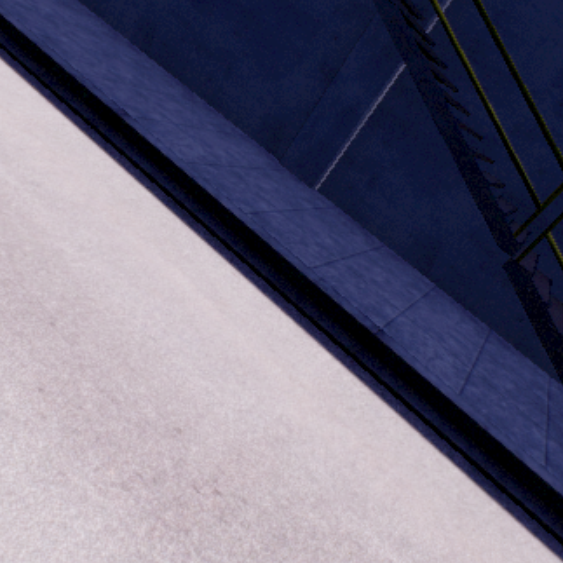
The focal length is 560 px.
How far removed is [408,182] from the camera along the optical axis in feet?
36.9

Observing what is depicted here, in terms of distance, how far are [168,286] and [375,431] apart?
2.62 metres

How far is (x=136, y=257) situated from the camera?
19.1ft

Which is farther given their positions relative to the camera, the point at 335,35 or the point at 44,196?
the point at 335,35

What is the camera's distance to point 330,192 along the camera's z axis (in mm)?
11877

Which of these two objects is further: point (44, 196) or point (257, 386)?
point (44, 196)

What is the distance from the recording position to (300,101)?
39.0 feet

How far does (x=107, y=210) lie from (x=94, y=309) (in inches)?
78.6

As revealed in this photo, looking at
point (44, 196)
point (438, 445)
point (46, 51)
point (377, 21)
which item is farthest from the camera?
point (377, 21)

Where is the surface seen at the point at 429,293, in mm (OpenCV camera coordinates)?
(2558, 270, 10508)

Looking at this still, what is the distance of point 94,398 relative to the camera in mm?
3790

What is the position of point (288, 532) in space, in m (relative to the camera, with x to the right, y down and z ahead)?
(0.04, 1.81, 3.91)

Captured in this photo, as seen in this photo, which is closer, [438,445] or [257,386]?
[257,386]

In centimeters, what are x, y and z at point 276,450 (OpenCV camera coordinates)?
(-6, 142, 459)

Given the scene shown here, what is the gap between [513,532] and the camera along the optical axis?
588 centimetres

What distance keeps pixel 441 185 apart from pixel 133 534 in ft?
30.7

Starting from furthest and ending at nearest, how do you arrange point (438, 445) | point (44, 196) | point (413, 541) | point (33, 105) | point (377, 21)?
point (377, 21) → point (33, 105) → point (438, 445) → point (44, 196) → point (413, 541)

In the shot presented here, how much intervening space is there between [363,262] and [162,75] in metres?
6.37

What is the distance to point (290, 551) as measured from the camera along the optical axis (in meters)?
3.77

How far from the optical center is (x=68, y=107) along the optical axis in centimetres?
821

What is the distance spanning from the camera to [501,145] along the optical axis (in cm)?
1060

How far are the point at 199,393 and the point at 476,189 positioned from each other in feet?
17.8

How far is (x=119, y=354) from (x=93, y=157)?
12.6 feet
